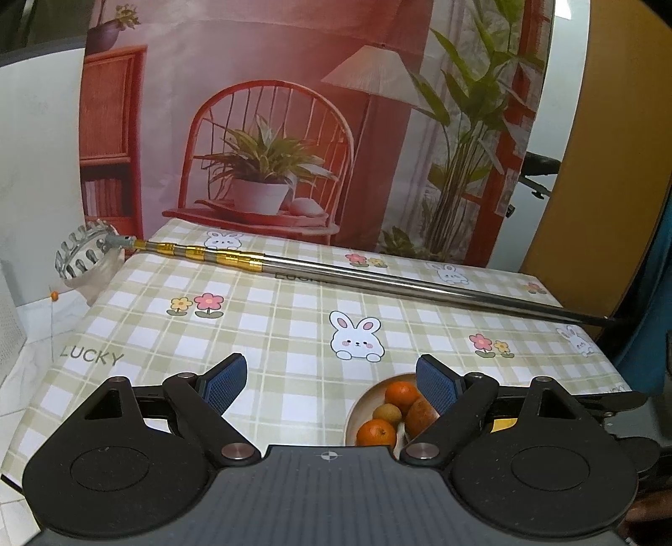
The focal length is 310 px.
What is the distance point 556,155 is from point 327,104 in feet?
3.271

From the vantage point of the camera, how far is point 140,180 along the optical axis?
0.661m

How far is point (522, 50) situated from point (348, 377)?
939 mm

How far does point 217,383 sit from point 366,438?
191 millimetres

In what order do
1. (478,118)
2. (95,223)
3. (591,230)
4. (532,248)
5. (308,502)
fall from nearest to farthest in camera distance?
(308,502) → (95,223) → (591,230) → (478,118) → (532,248)

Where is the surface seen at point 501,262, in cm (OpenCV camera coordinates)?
(72.4, -9.2, 119.0)

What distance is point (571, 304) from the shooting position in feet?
2.153

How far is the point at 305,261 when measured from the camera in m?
0.504

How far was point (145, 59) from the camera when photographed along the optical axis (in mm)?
493

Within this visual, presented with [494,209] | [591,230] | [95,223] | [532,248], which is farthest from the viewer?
[494,209]

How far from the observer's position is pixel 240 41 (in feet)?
1.713

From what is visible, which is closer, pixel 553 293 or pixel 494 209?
pixel 553 293

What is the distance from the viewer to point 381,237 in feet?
2.806

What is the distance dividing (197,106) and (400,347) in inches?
26.11

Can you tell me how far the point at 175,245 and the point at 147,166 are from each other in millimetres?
339

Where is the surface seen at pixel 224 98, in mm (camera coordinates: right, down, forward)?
(-240, -423, 596)

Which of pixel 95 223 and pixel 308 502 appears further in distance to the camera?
pixel 95 223

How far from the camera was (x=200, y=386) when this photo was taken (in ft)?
0.324

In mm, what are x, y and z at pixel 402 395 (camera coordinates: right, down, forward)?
(73, 112, 298)

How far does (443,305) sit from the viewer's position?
20.45 inches

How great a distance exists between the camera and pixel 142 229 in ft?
2.391

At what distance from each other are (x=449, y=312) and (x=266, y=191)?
0.510 m
